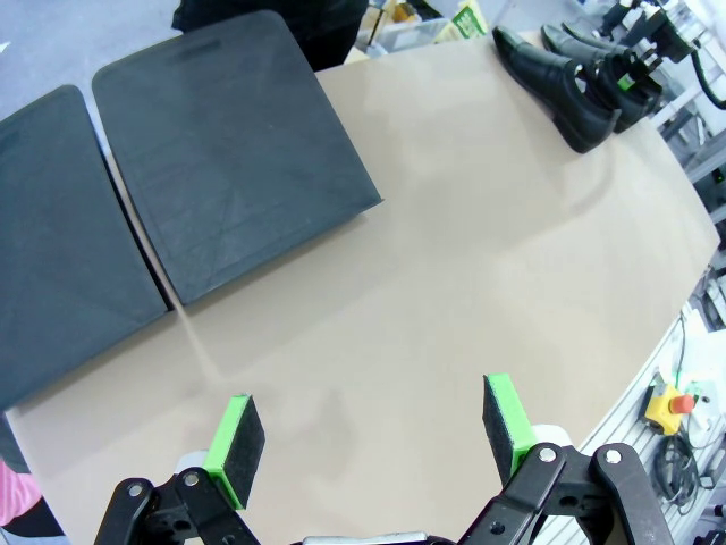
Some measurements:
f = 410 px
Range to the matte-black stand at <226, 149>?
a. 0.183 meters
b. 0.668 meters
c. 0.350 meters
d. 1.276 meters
c
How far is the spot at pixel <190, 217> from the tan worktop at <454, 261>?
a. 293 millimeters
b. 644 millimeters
a
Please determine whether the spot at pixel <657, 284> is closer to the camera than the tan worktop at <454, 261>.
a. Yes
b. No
b
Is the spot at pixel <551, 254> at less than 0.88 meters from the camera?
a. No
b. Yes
b
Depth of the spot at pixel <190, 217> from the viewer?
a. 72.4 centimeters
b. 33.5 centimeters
b
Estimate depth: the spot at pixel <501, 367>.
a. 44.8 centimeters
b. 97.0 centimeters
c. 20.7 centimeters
a
